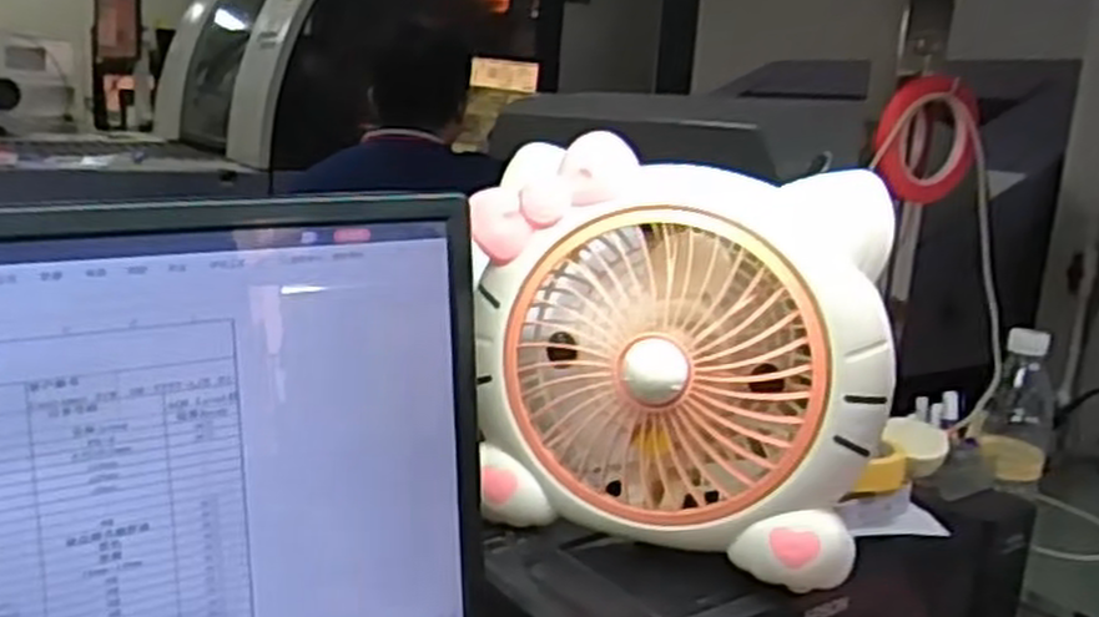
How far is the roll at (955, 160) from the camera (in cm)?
92.3
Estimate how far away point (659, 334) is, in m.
0.573
